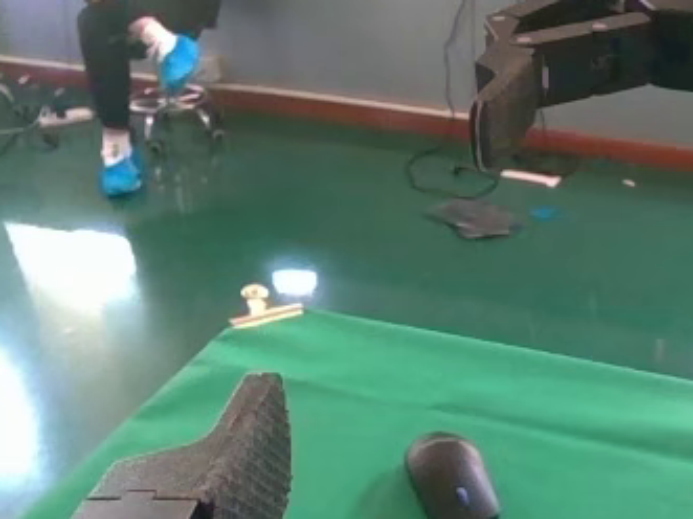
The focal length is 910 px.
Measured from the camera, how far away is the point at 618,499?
2.240 feet

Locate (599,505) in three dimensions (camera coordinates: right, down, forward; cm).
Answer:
(19.7, 19.2, 67.9)

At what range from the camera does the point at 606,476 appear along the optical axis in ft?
2.315

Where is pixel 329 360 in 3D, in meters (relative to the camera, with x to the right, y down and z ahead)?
(-0.013, 0.097, 0.876)

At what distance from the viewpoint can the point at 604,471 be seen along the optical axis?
2.327ft

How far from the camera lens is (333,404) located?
2.678 feet

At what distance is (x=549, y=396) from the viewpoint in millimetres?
801

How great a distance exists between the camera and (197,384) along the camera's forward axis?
864 mm

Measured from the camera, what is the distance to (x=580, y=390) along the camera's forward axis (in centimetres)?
80.5

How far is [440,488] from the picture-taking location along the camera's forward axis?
0.672m

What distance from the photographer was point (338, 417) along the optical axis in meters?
0.801
